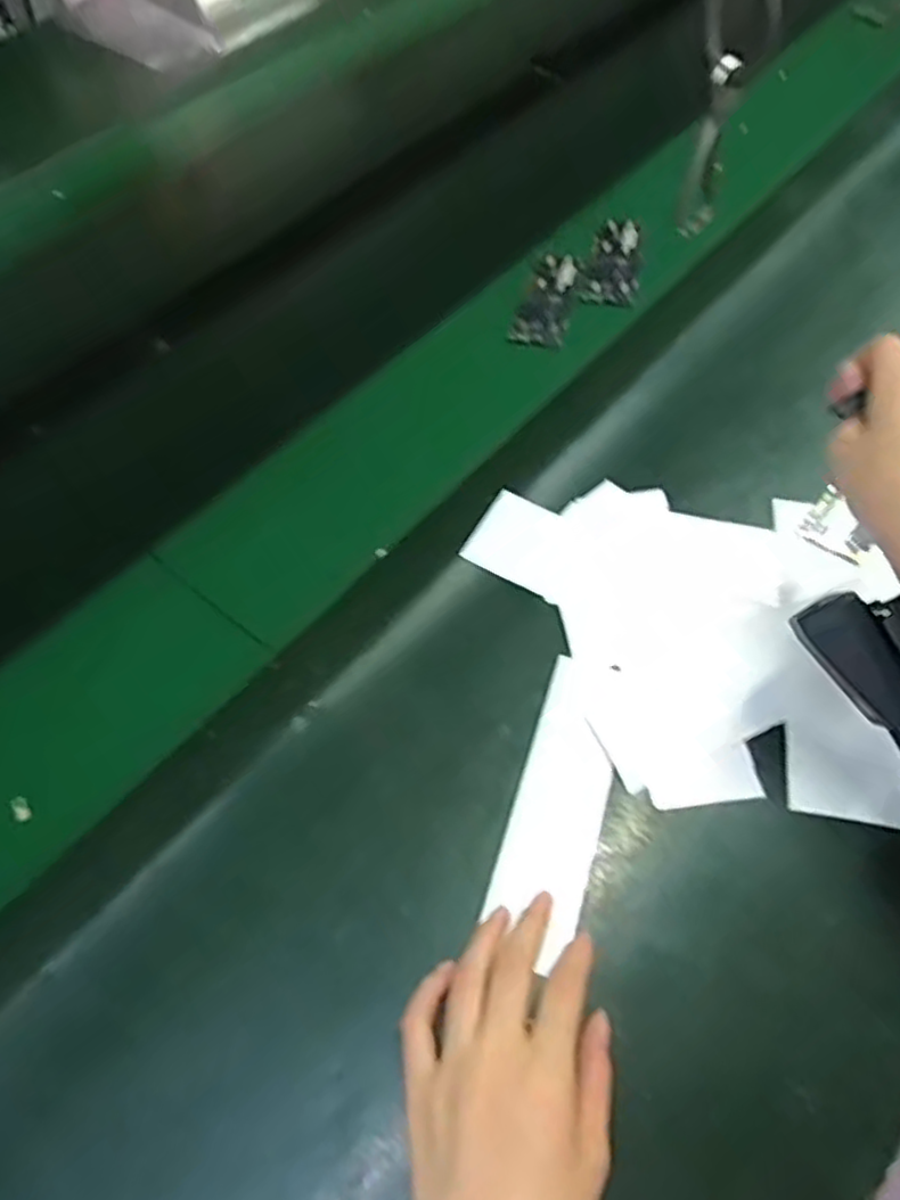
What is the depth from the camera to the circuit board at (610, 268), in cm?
68.5
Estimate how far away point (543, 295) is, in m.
0.651
